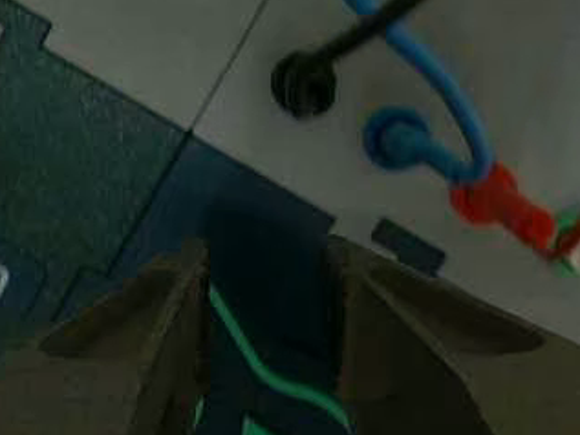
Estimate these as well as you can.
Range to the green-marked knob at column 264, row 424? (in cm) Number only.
16
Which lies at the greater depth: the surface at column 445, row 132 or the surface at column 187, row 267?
surface at column 445, row 132
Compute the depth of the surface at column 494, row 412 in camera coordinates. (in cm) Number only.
8
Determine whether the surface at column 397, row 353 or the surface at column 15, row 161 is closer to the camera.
surface at column 397, row 353
